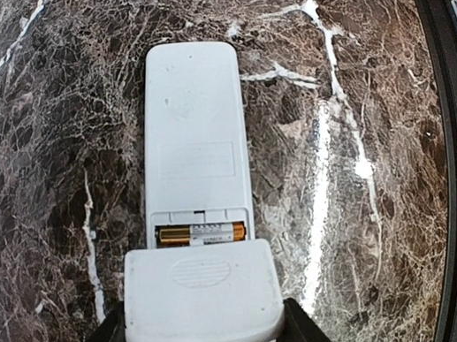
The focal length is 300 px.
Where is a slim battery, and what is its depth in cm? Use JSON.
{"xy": [199, 234], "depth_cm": 14.8}
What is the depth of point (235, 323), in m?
0.079
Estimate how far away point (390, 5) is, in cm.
20.7
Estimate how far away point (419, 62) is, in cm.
19.2
